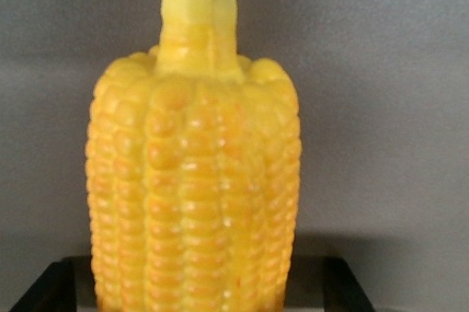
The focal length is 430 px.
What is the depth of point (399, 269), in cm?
14.3
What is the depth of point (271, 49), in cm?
12.1
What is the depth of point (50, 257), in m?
0.143
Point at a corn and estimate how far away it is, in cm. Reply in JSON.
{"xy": [195, 147], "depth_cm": 9.4}
